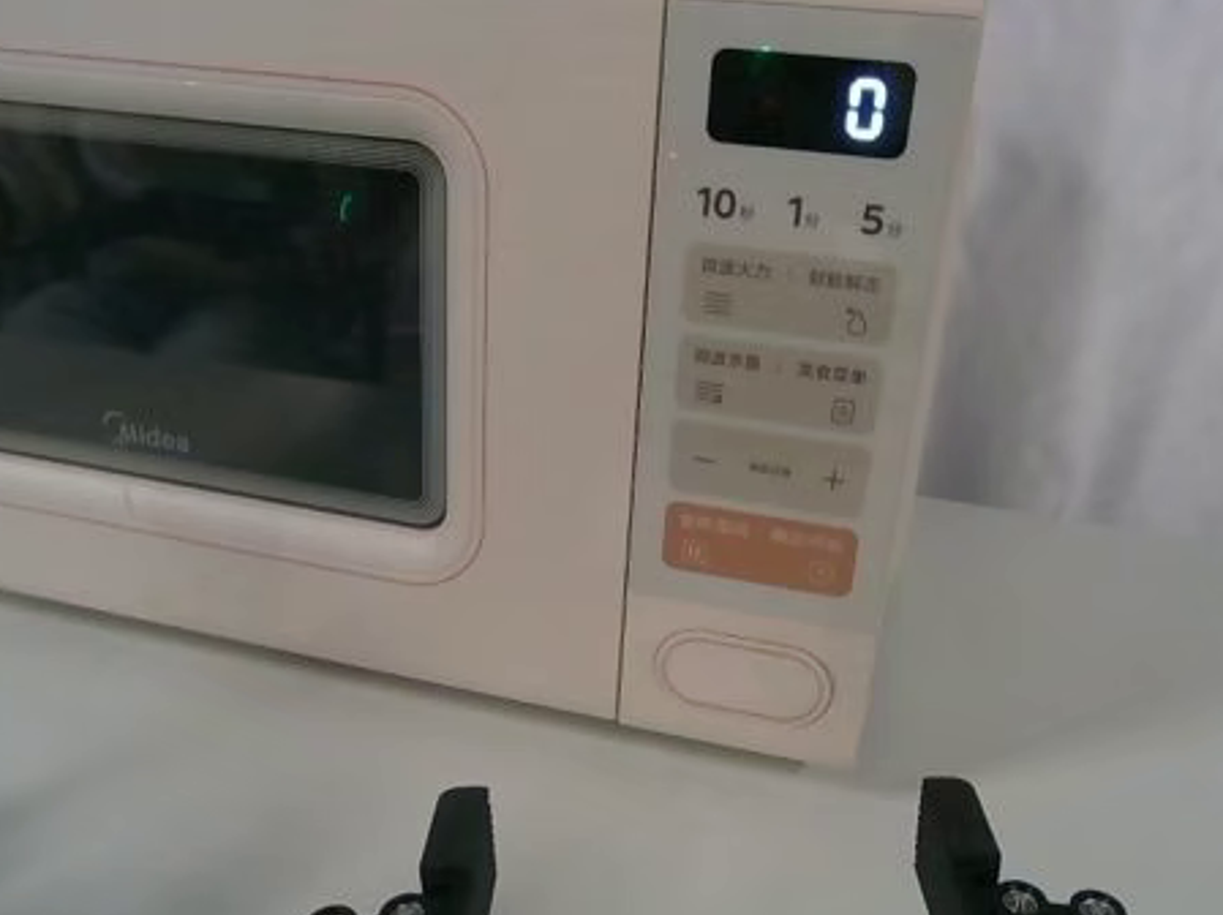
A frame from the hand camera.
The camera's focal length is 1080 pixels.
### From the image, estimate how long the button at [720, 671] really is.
It measures roughly 5.6 cm.

